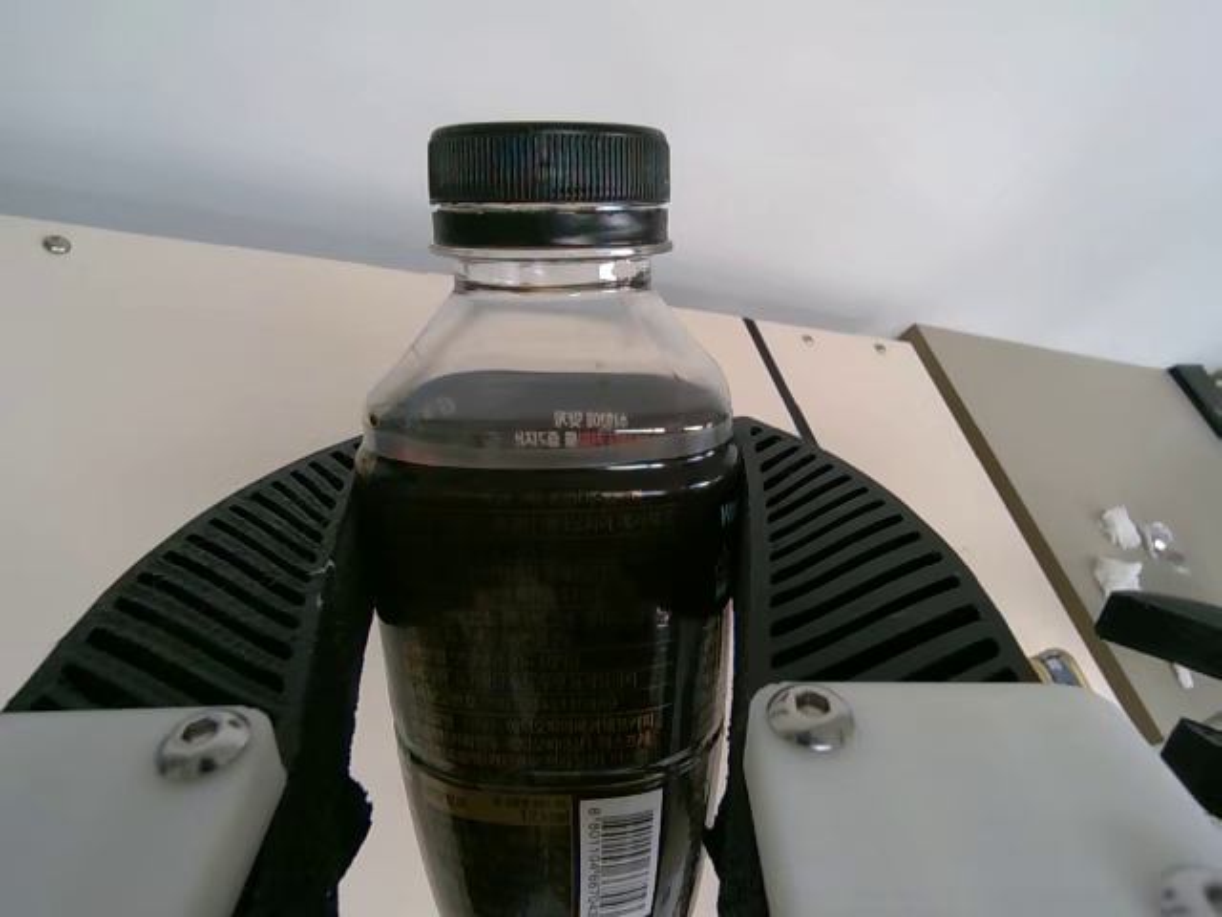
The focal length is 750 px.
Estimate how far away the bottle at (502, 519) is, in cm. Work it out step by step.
True size ≈ 5.4 cm
Endpoints: (361, 519), (734, 519)
Size in pixels = 734 − 361 = 373 px
Distance from the camera = focal length × true size ÷ size in pixels = 750 × 5.4 ÷ 373 = 10.9 cm
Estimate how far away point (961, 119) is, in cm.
64.5
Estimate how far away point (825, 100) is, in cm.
60.4
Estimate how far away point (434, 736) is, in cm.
11.3
